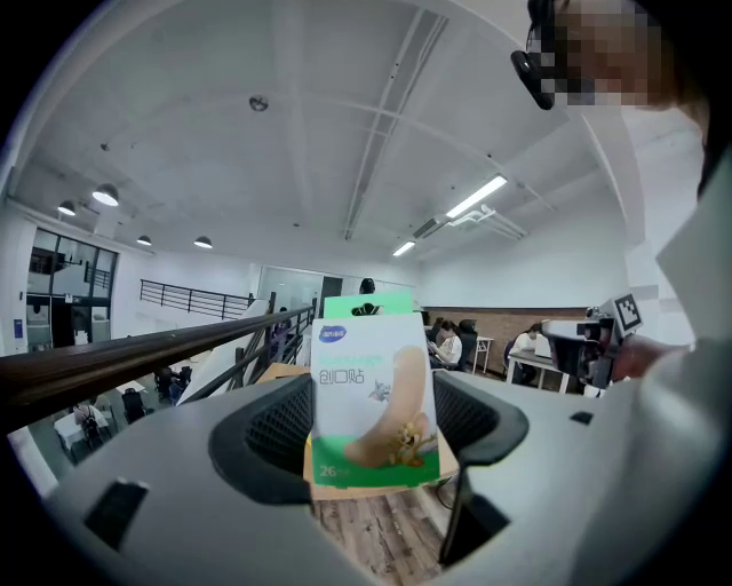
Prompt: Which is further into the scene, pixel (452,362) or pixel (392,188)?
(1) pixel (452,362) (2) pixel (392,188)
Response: (2) pixel (392,188)

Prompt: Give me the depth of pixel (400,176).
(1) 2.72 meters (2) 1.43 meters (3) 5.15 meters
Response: (1) 2.72 meters

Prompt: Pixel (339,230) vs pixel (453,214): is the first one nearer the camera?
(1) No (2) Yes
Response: (1) No

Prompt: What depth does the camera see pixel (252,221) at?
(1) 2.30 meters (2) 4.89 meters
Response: (2) 4.89 meters

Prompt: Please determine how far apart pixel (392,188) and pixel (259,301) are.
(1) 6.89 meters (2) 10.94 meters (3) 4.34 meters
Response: (3) 4.34 meters

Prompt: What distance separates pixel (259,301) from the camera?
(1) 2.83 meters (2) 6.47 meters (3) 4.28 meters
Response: (3) 4.28 meters

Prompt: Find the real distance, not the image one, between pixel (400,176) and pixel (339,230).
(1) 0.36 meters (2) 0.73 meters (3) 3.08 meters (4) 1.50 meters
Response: (3) 3.08 meters

